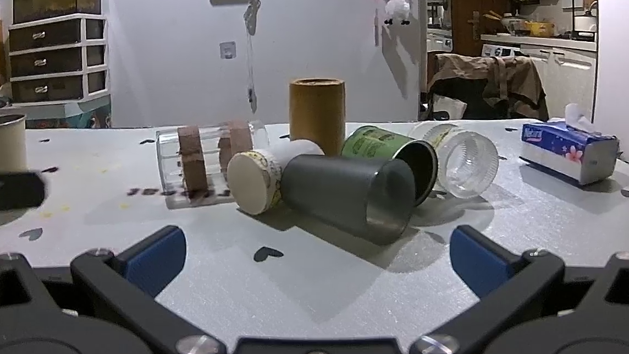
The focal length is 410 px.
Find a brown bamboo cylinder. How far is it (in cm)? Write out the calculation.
Position in the image: (316, 101)
Edges: (289, 116), (345, 116)
Size in pixels = 345 - 289 = 56 px
True size ≈ 6.9 cm
Depth = focal length × true size / size in pixels = 410 × 6.9 / 56 = 50.5 cm
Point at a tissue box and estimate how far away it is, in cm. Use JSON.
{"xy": [579, 156], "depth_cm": 43.6}
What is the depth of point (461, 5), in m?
3.448
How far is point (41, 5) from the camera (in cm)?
115.8
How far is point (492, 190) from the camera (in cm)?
46.0
